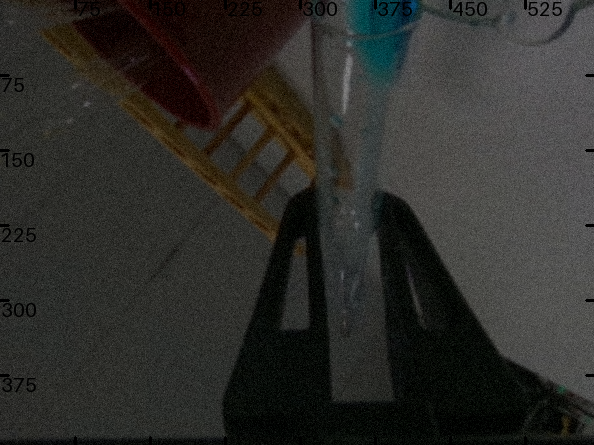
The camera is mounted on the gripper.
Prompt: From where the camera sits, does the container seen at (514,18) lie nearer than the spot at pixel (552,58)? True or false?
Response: true

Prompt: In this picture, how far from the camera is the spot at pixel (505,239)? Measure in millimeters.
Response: 278 mm

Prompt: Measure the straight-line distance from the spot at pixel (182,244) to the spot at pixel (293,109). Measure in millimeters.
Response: 287 mm

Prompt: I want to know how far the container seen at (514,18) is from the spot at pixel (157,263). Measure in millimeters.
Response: 486 mm

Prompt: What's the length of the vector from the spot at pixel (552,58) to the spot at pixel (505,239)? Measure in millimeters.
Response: 163 mm

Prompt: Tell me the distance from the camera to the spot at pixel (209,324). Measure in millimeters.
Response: 575 mm

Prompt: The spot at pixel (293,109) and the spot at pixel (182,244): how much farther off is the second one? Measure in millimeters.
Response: 223 mm

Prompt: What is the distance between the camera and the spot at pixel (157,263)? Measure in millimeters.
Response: 515 mm

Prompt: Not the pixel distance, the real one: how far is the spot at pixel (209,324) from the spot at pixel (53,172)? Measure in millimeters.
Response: 274 mm

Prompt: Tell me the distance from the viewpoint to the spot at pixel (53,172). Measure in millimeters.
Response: 429 mm

